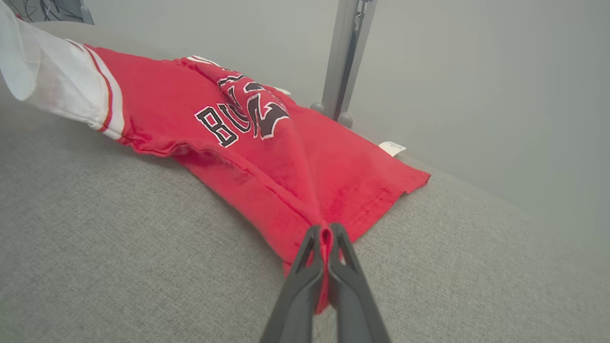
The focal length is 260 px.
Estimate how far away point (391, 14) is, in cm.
46.6
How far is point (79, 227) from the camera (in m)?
0.172
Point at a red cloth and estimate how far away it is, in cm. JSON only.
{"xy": [302, 175], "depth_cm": 18.4}
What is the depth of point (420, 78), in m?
0.504
